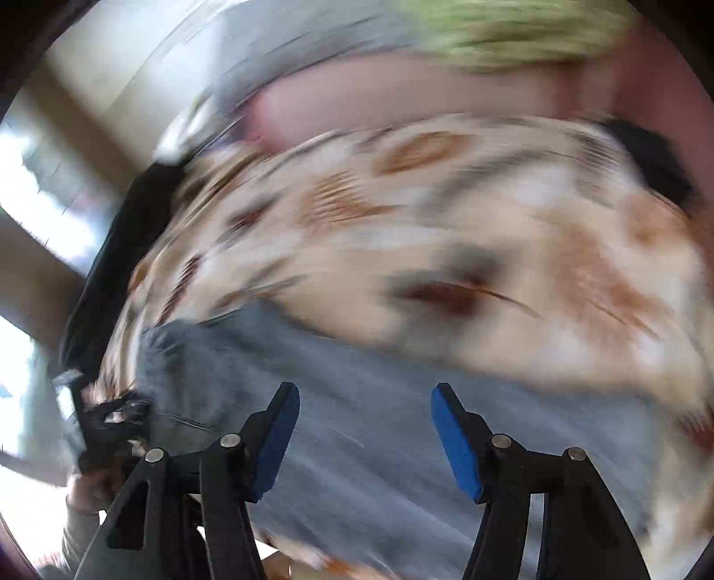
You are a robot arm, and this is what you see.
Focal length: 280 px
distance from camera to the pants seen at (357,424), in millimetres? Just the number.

198

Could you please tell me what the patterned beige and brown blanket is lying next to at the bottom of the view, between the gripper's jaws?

The blanket is next to a grey piece of fabric that lies partly over it.

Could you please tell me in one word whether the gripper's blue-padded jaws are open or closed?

Open

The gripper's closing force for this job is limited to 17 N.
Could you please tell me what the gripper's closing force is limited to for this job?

The gripper's closing force is limited to 17 N.

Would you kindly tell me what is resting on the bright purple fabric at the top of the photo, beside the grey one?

The fabric beside the grey one is green, not purple.

